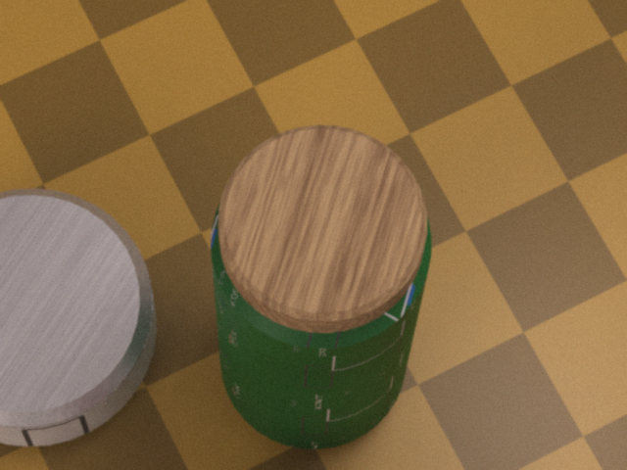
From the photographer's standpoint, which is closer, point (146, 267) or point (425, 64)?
point (146, 267)

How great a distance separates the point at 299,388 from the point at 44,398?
9.7 centimetres

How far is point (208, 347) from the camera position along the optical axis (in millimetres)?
731

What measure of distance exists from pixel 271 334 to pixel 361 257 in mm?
36

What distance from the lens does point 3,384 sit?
689 millimetres

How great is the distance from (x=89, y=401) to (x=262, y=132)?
128 mm

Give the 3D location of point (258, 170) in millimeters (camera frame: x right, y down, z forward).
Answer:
(-16, -18, 595)

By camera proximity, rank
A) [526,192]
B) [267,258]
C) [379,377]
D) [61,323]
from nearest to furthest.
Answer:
[267,258]
[379,377]
[61,323]
[526,192]

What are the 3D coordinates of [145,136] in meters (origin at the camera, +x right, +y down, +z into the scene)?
(-0.061, -0.036, 0.758)

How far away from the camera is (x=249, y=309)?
59.9 cm

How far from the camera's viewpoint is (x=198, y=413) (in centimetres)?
72.3

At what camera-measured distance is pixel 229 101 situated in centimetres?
76.3

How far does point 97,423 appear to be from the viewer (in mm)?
712

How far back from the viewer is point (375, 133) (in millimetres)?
760

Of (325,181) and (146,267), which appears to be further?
(146,267)

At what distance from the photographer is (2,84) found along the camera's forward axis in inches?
30.06

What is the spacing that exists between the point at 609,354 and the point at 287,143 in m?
0.189
